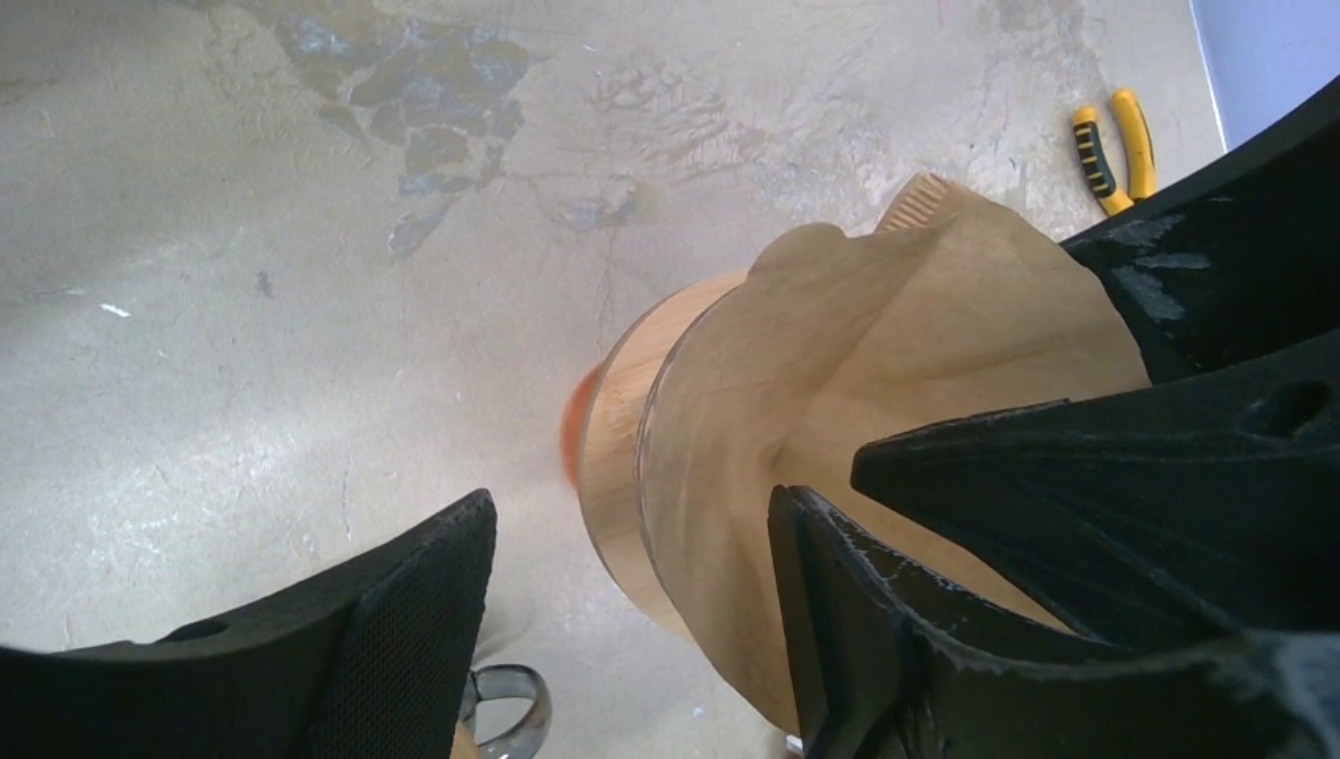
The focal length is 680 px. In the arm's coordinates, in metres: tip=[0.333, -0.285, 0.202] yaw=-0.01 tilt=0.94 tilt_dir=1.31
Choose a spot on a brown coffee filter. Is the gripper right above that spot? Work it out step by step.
Brown coffee filter: pixel (914, 324)
Going straight down, the gripper lands at: (644, 496)
Gap right in the picture ≈ 0.050 m
Gap up in the picture ≈ 0.037 m
Picture right, in the arm's axes = (cos(yaw), sin(yaw)) = (cos(-0.01), sin(-0.01)) = (1.000, -0.010)
Picture up, in the arm's axes = (-sin(yaw), cos(yaw)) = (0.010, 1.000)
Move = gap right × picture right + gap up × picture up = 0.050 × (1.000, -0.010) + 0.037 × (0.010, 1.000) = (0.050, 0.036) m
Goal = tip + move = (0.333, -0.285) + (0.050, 0.036) = (0.383, -0.249) m
Distance to move = √(0.050² + 0.036²) = 0.062 m
Lined up (within 0.02 m)? 0.062 ≥ 0.02, so no
